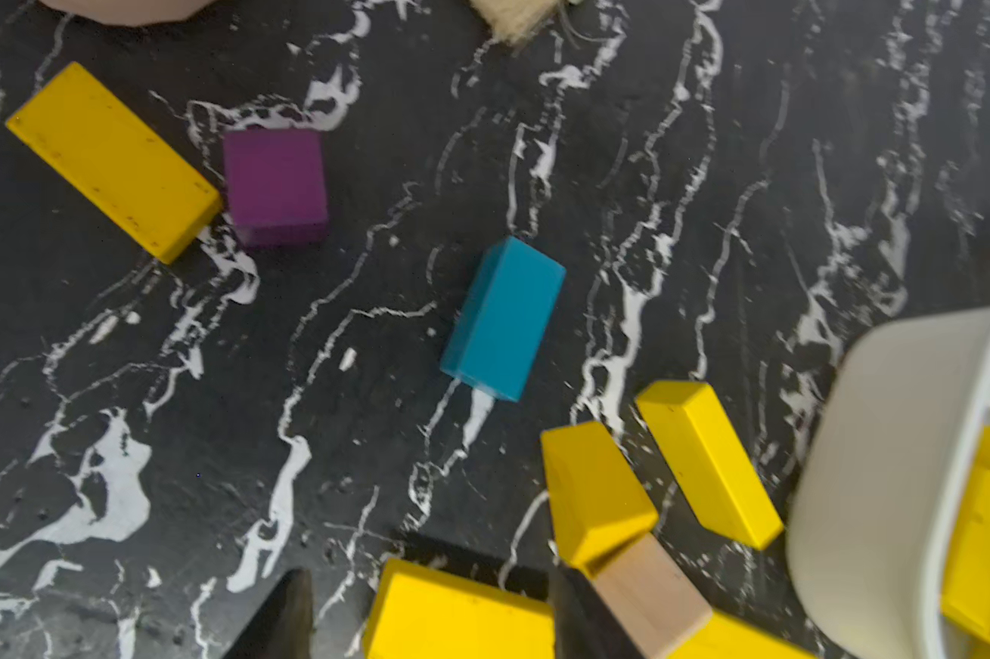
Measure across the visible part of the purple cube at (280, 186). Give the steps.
Real size ≈ 3.0 cm
Opposite edges: (226, 190), (325, 183)
Apparent size = √((325 − 226)² + (190 − 183)²) = 99 px
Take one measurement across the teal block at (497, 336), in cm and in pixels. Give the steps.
Real size ≈ 5.1 cm
Opposite edges: (476, 388), (534, 249)
Apparent size = √((534 − 476)² + (388 − 249)²) = 151 px
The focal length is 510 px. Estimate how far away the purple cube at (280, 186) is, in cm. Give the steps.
Distance = focal length × real size ÷ apparent size = 510 × 3.0 ÷ 99 = 15.5 cm
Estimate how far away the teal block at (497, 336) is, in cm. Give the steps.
Distance = focal length × real size ÷ apparent size = 510 × 5.1 ÷ 151 = 17.2 cm
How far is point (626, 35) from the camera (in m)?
0.231
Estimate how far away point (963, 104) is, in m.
0.280
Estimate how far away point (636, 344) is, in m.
0.219
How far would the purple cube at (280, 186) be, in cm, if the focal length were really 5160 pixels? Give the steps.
Distance = focal length × real size ÷ apparent size = 5160 × 3.0 ÷ 99 = 156.4 cm
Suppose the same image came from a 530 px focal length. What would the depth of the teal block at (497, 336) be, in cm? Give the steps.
Distance = focal length × real size ÷ apparent size = 530 × 5.1 ÷ 151 = 17.9 cm
